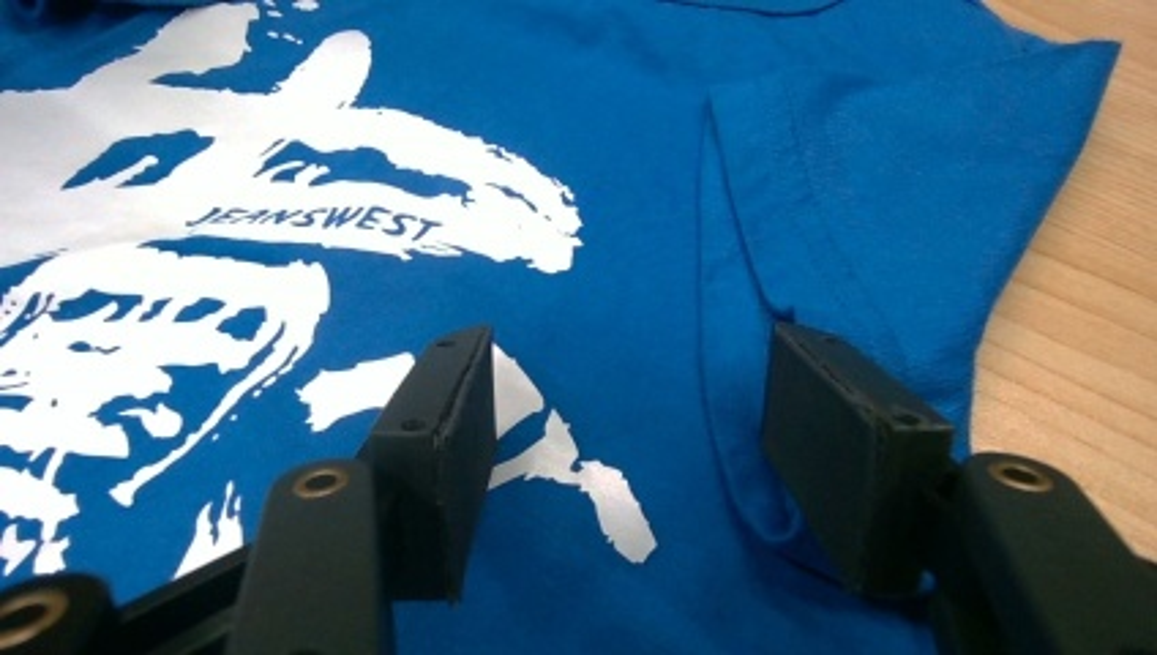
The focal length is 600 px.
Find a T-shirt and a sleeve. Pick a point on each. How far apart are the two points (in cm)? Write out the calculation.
T-shirt: pixel (320, 181), depth ≈ 14.1 cm
Sleeve: pixel (882, 184), depth ≈ 12.1 cm
Offset across the image ≈ 12.4 cm
Depth offset = 14.1 - 12.1 = 2.0 cm
Straight-line distance = √(offset across the image² + depth offset²) = √(12.4² + 2.0²) = 12.6 cm
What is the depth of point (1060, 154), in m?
0.121
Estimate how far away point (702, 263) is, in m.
0.112
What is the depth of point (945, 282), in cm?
10.1
